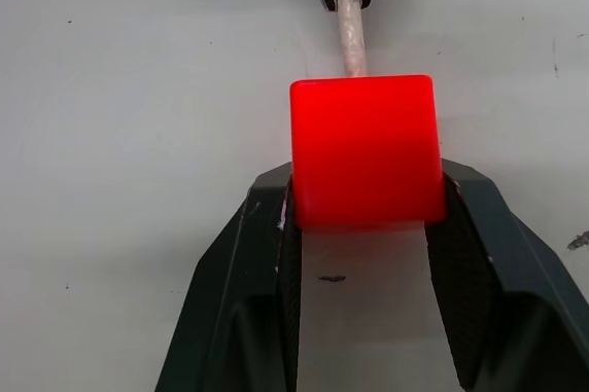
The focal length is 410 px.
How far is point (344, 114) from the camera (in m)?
0.077
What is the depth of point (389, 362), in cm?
7.1
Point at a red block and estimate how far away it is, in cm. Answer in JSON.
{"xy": [366, 149], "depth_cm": 7.6}
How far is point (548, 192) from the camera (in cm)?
9.8
